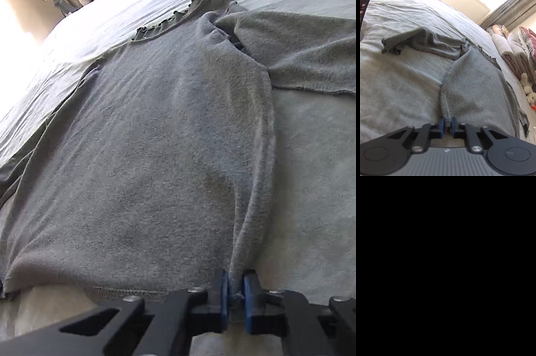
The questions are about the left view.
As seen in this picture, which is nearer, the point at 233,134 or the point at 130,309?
the point at 130,309

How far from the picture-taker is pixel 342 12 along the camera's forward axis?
0.799 feet

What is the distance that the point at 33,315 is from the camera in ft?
0.772

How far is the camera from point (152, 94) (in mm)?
318

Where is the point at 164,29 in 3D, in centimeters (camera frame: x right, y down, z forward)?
(-3.1, -23.9, 43.8)

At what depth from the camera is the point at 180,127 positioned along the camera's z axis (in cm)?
24.6

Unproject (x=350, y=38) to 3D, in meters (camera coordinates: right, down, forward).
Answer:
(0.131, -0.117, 0.190)

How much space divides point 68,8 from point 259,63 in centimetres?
272.0

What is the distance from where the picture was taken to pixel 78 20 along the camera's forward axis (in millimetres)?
1326

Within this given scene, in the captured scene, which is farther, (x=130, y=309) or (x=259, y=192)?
(x=259, y=192)

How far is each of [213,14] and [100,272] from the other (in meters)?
0.327

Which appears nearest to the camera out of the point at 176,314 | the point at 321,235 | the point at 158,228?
the point at 176,314

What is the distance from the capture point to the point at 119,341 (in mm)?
67

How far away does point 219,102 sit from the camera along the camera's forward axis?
23.2 cm

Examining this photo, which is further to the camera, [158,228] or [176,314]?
[158,228]

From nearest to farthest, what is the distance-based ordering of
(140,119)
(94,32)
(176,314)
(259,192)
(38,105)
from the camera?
(176,314) → (259,192) → (140,119) → (38,105) → (94,32)

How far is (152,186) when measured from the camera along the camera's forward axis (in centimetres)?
22.7

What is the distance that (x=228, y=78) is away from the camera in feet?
0.759

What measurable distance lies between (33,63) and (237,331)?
1.461 meters

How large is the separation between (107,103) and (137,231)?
0.729ft

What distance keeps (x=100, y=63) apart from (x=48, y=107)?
16.0cm

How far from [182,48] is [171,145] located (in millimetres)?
178

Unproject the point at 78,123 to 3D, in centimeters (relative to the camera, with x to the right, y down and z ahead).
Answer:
(-14.1, -7.7, 39.5)
